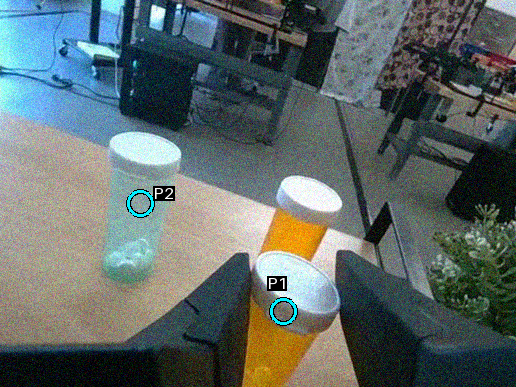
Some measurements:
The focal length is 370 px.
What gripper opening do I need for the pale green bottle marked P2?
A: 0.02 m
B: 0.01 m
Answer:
A
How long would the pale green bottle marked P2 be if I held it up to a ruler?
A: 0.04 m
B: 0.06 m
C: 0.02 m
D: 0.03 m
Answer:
B
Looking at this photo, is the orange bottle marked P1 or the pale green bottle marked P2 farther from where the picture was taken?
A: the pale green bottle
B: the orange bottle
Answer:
A
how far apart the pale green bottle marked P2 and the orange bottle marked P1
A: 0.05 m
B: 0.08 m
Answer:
B
